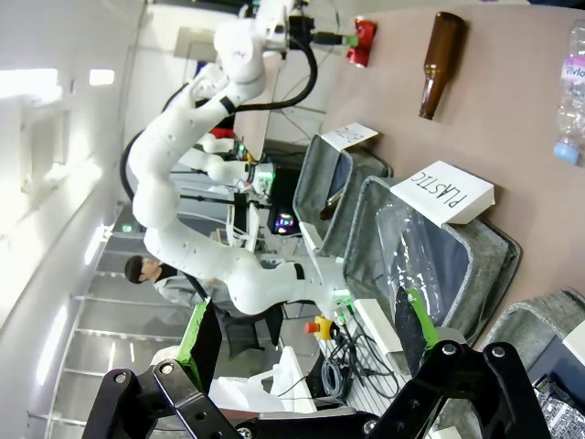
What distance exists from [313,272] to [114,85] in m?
4.577

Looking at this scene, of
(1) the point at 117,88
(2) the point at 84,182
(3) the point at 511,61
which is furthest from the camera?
(1) the point at 117,88

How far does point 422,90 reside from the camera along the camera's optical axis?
0.563m

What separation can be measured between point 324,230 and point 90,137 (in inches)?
147.72

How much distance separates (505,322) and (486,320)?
0.397ft

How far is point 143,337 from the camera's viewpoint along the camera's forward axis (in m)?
3.020

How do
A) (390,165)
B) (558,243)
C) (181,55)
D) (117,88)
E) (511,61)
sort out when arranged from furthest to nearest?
(181,55) > (117,88) > (390,165) > (511,61) > (558,243)

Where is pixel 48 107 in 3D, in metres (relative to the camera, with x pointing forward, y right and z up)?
(2.203, -2.103, 1.021)

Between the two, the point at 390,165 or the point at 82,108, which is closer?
the point at 390,165

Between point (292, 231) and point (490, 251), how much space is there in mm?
2173

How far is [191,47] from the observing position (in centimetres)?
486.8

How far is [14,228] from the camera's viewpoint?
5.986ft

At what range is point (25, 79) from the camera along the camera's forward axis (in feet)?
5.617

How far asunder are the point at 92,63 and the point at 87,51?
0.800 ft

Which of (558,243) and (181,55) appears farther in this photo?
(181,55)

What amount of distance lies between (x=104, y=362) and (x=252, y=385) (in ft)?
7.464

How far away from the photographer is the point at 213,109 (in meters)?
0.746

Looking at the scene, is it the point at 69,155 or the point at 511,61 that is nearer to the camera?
the point at 511,61

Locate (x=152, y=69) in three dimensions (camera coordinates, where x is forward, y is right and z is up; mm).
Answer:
(4819, -2345, 2600)

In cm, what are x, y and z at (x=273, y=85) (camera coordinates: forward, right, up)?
(176.5, -10.7, 78.8)

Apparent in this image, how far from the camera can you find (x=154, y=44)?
4683mm

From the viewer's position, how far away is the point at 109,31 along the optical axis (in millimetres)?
3290

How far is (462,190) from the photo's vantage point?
404 millimetres
